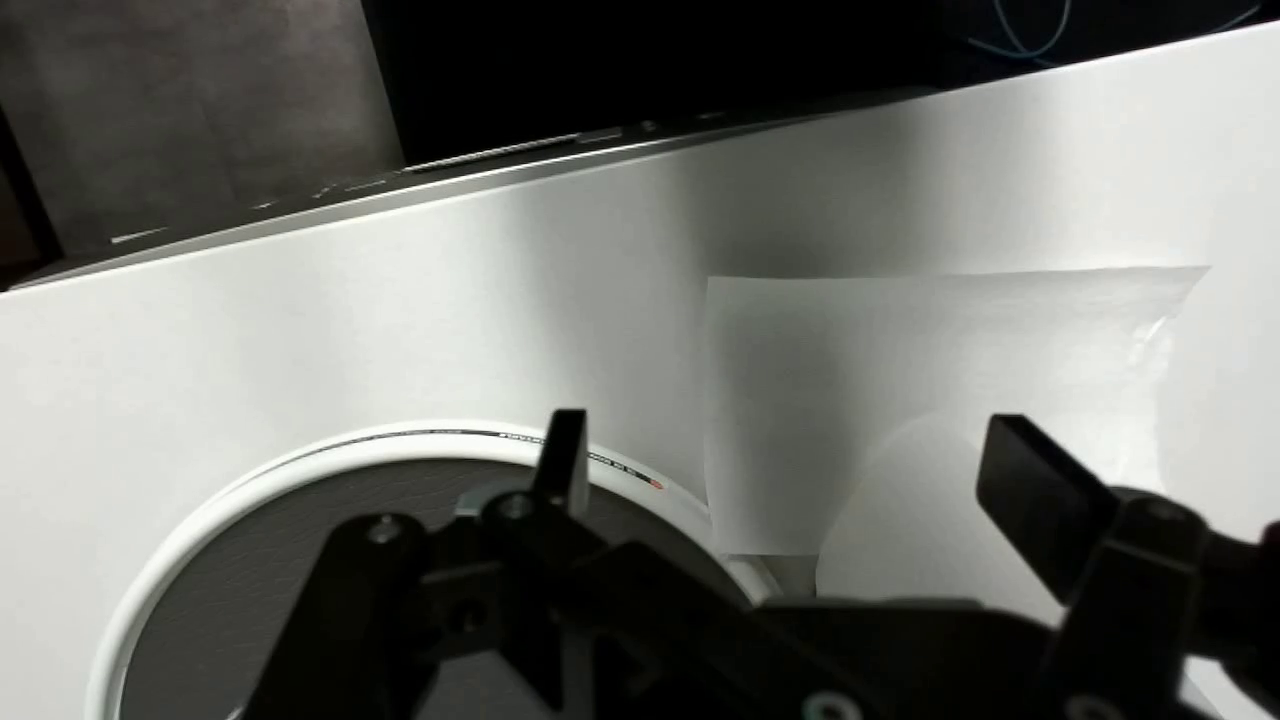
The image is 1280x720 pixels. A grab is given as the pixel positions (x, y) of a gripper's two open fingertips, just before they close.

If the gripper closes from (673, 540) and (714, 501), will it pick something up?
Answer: Yes

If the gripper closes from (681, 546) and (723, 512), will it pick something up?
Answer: Yes

